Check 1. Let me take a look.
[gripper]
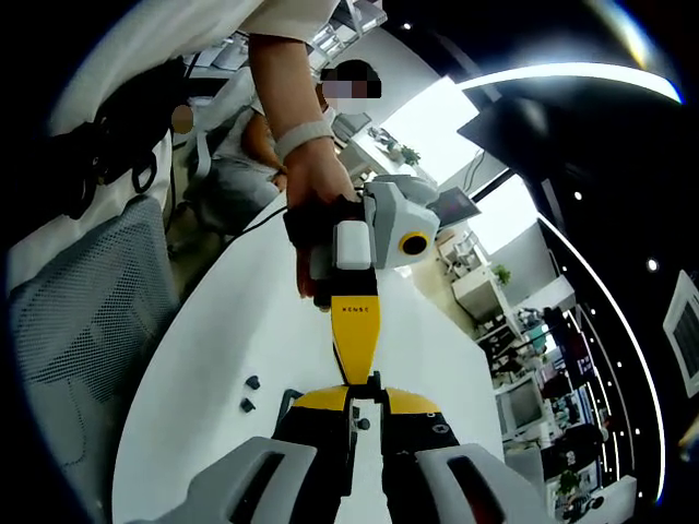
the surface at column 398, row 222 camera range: 0.2 metres
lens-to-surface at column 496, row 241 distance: 4.4 metres
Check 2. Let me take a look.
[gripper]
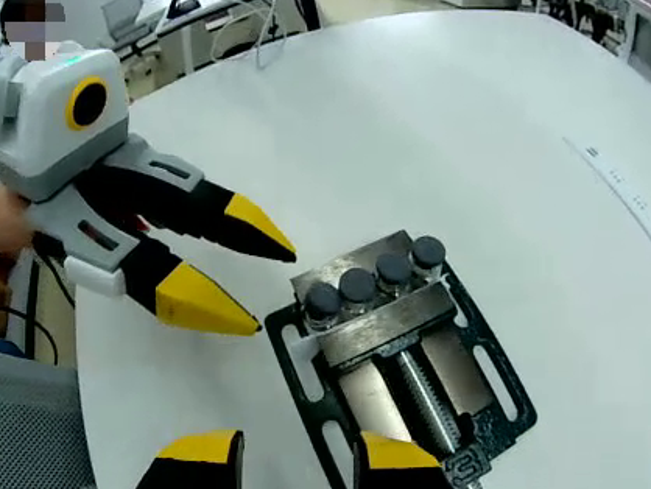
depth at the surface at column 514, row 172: 0.3 metres
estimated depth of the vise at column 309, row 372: 0.2 metres
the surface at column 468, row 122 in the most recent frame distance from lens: 0.3 metres
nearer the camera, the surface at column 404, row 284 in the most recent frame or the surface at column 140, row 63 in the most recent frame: The surface at column 404, row 284 in the most recent frame
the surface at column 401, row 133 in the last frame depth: 0.3 metres
